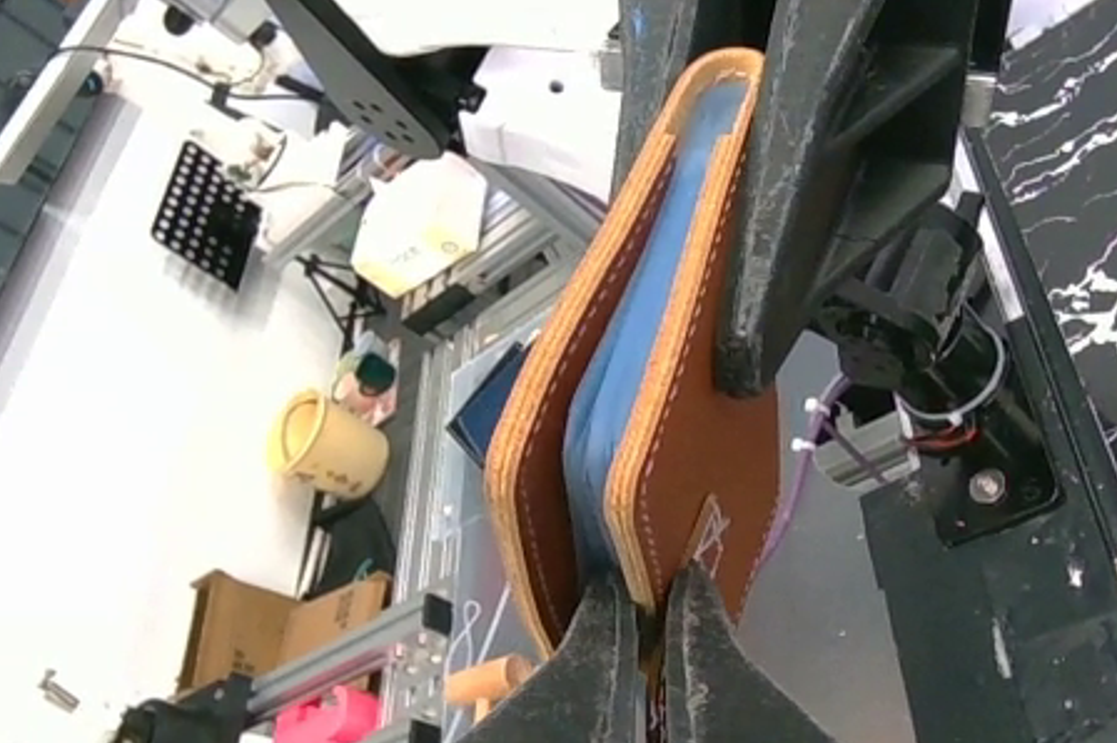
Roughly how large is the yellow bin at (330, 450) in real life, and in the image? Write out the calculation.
Real span ≈ 32.9 cm
Opposite edges: (277, 420), (382, 473)
Span in pixels = sqrt((382 - 277)^2 + (473 - 420)^2) = 118 px
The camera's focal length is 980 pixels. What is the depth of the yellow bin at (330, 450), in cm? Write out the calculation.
Distance from the camera = focal length * real span / span in pixels = 980 * 32.9 / 118 = 273.2 cm
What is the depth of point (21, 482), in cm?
208.3
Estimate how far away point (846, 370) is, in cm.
51.6
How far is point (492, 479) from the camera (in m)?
0.102
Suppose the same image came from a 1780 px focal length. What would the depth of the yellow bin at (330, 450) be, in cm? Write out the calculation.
Distance from the camera = focal length * real span / span in pixels = 1780 * 32.9 / 118 = 496.3 cm
